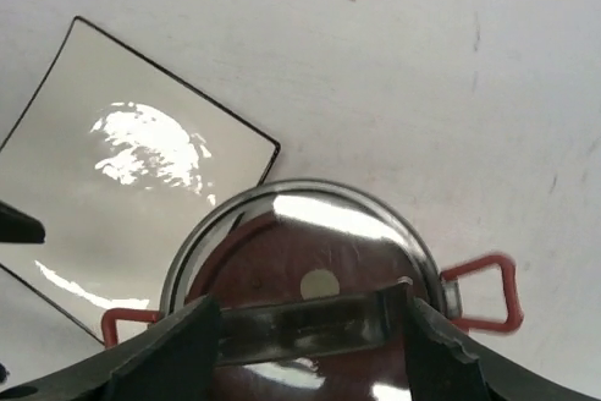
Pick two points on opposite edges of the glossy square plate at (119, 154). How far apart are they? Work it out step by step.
True size ≈ 21.7 cm
Opposite edges: (42, 293), (181, 80)
Size in pixels = √((181 − 42)² + (293 − 80)²) = 254 px
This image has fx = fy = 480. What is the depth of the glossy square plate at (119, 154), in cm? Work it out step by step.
Distance from the camera = focal length × true size / size in pixels = 480 × 21.7 / 254 = 41.0 cm
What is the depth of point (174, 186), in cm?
40.1
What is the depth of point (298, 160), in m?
0.402
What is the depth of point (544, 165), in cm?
38.3
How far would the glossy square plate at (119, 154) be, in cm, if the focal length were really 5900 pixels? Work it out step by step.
Distance from the camera = focal length × true size / size in pixels = 5900 × 21.7 / 254 = 504.1 cm
